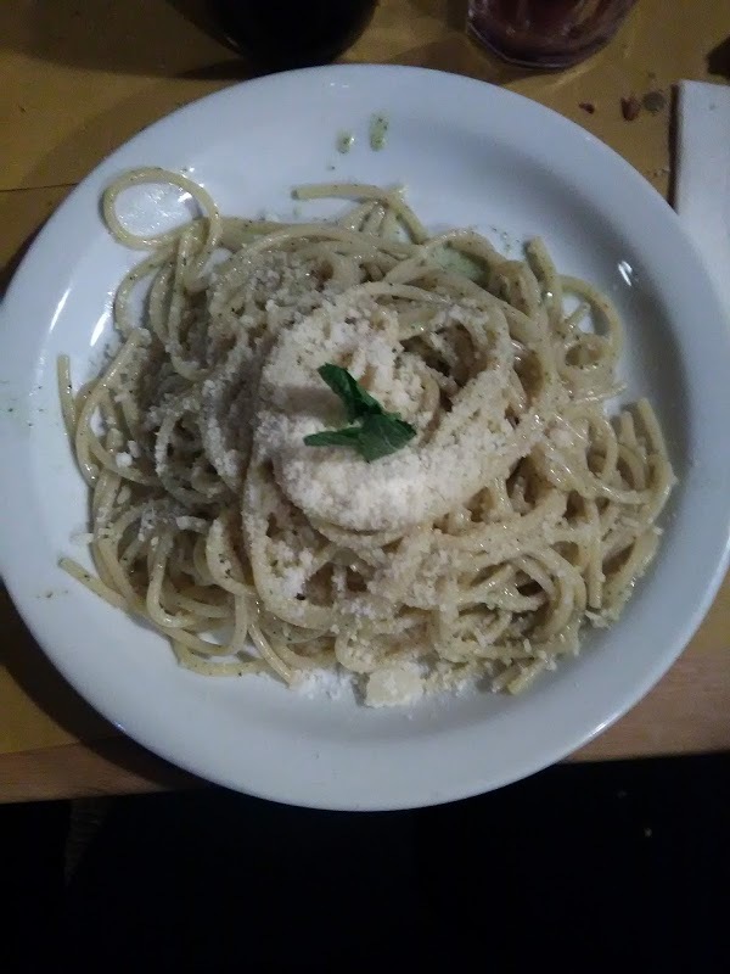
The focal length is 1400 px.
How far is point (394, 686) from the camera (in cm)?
49.4
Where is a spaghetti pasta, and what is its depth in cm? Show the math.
Pixel: (341, 520)
Endpoints: (59, 374), (657, 530)
Apparent size = sqrt((657 - 59)**2 + (530 - 374)**2) = 618 px
Real size ~ 22.0 cm
Depth = focal length * real size / apparent size = 1400 * 22.0 / 618 = 49.8 cm
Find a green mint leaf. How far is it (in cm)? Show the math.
Pixel: (369, 416)
Endpoints: (318, 370), (394, 452)
Apparent size = sqrt((394 - 318)**2 + (452 - 370)**2) = 112 px
Real size ~ 3.5 cm
Depth = focal length * real size / apparent size = 1400 * 3.5 / 112 = 43.8 cm
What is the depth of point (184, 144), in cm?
51.3
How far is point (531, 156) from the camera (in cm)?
51.5
